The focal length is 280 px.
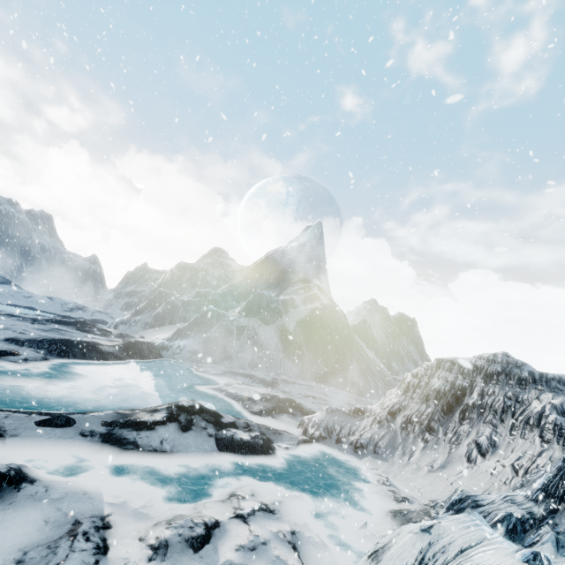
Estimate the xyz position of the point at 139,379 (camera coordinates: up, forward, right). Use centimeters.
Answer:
(-576, 1683, -849)

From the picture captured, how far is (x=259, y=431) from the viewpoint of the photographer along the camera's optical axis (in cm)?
1059

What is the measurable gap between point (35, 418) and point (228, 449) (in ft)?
17.0

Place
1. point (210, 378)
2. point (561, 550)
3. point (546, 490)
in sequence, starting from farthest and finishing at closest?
1. point (210, 378)
2. point (546, 490)
3. point (561, 550)

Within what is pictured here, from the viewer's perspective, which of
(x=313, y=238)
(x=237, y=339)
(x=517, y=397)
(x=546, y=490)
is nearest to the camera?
(x=546, y=490)

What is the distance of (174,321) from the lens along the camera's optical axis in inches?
1608

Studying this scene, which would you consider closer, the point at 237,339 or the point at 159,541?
the point at 159,541

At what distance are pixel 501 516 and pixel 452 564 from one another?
2858 mm

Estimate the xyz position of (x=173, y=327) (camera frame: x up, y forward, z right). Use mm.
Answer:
(-6199, 39281, -15160)

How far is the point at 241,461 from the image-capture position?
838 centimetres

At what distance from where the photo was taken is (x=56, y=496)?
16.2 feet

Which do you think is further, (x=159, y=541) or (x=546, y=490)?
(x=546, y=490)

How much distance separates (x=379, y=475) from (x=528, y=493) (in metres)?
4.19

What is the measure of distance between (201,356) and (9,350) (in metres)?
15.7

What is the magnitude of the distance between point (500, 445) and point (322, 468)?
6076mm

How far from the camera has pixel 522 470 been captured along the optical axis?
8.51 meters

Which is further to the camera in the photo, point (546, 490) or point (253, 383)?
point (253, 383)

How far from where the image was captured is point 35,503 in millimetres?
4695

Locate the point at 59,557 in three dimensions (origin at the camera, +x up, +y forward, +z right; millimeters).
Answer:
(-3572, 3670, -2896)

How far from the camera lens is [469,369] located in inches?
488

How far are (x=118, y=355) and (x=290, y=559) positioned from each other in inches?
760

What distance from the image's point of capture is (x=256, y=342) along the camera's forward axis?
3325 cm

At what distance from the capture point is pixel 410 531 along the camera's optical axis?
510 centimetres
